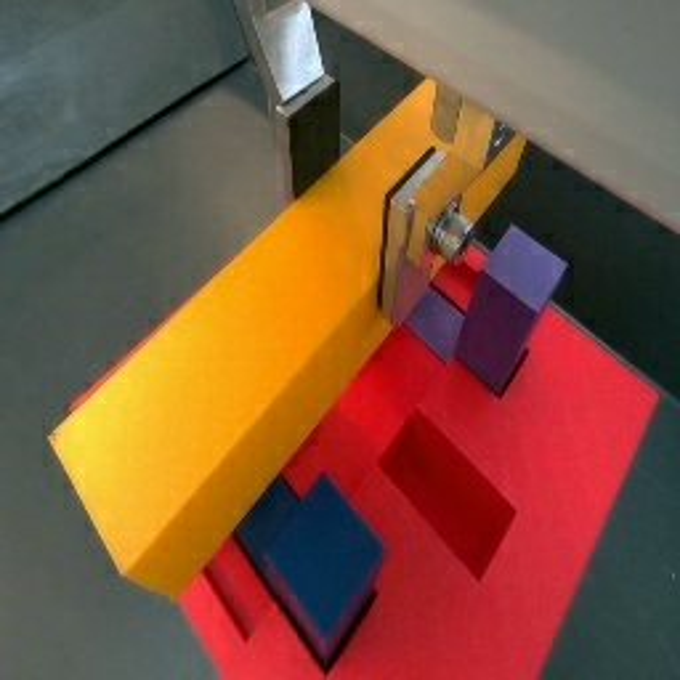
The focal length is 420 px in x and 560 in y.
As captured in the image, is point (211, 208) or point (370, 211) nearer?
point (370, 211)

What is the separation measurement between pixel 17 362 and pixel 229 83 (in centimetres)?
29.2

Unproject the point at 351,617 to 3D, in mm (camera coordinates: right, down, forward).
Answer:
(7, 78, 154)

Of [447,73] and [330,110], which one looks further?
[330,110]

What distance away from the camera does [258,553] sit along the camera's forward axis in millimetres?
198

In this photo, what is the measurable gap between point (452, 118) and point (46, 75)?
0.407m

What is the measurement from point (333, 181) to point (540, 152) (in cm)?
20.2

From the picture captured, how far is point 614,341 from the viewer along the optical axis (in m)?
0.299

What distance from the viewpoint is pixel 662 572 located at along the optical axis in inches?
9.35

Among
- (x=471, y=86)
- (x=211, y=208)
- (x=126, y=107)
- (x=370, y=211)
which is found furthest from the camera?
(x=126, y=107)

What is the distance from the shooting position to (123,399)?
0.107 m

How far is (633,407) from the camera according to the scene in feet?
0.726

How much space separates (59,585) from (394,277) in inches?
9.38

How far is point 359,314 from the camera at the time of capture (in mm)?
128

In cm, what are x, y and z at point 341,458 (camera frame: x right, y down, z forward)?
(0.5, 4.7, 22.1)

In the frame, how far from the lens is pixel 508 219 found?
319 mm

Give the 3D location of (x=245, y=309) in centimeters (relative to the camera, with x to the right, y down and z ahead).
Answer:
(-2.5, -0.7, 12.1)

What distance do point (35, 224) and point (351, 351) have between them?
13.91 inches

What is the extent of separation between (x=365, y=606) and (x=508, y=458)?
92 millimetres

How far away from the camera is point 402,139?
154 mm

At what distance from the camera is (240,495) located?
11.6 centimetres

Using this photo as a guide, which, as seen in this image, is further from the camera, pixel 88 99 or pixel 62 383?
pixel 88 99

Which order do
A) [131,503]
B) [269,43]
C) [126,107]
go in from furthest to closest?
1. [126,107]
2. [269,43]
3. [131,503]
